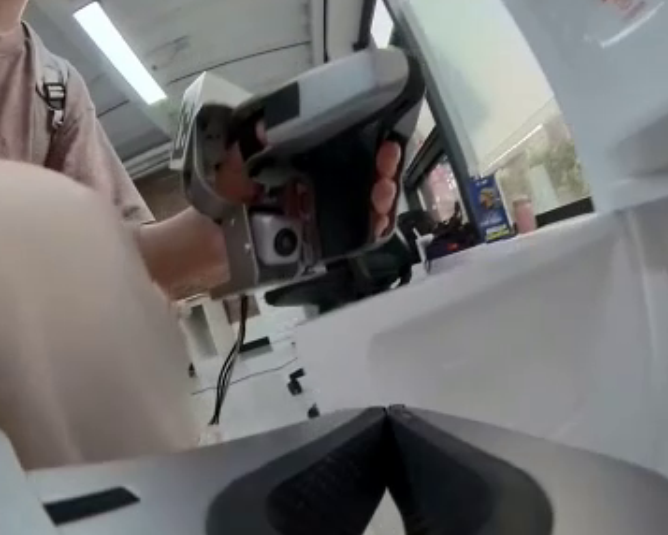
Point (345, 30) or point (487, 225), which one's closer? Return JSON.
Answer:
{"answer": "point (487, 225)"}
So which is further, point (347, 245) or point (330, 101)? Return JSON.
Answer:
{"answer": "point (347, 245)"}
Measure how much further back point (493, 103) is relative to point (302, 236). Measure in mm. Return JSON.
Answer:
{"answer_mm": 861}
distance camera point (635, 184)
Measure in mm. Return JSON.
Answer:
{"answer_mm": 140}
